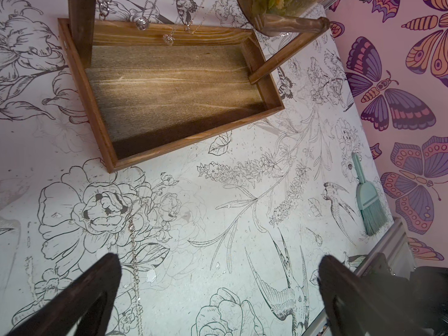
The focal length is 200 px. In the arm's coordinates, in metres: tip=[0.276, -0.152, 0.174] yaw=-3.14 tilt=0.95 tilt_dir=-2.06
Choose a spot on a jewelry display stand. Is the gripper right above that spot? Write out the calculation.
Jewelry display stand: at (172, 99)
Where the gripper would land: (138, 242)
Error right in the image ~ 0.021 m
Error up in the image ~ 0.176 m
Image right, in the arm's axes = (cos(yaw), sin(yaw)) = (cos(-3.14), sin(-3.14)) = (-1.000, -0.002)
Image up, in the arm's axes = (-sin(yaw), cos(yaw)) = (0.002, -1.000)
Move = error right * image right + error up * image up = 0.021 * (-1.000, -0.002) + 0.176 * (0.002, -1.000) = (-0.021, -0.176) m
Goal = tip + move = (0.276, -0.152) + (-0.021, -0.176) = (0.255, -0.328) m
Length of the move = sqrt((-0.021)**2 + (-0.176)**2) = 0.177 m
Lined up (within 0.02 m)? 0.177 >= 0.02, so no
